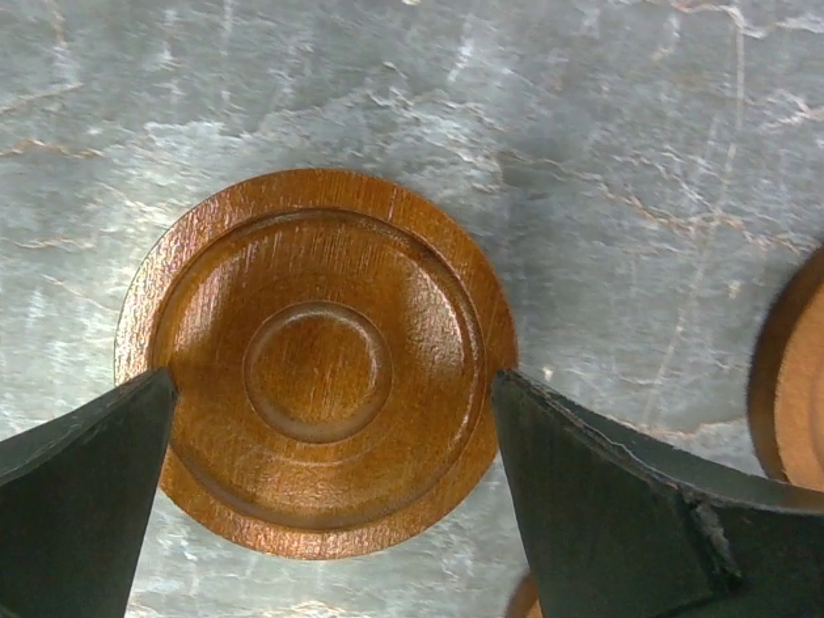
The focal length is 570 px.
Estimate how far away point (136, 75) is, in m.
0.150
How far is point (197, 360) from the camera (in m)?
0.154
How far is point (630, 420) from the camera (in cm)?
16.7
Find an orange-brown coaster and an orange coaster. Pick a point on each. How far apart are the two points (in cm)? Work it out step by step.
Orange-brown coaster: pixel (822, 369), depth ≈ 15.5 cm
Orange coaster: pixel (316, 307), depth ≈ 15.2 cm
Difference across the image ≈ 14.0 cm
Depth difference = 15.5 - 15.2 = 0.3 cm
Straight-line distance = sqrt(difference across the image^2 + depth difference^2) = sqrt(14.0^2 + 0.3^2) = 14.0 cm
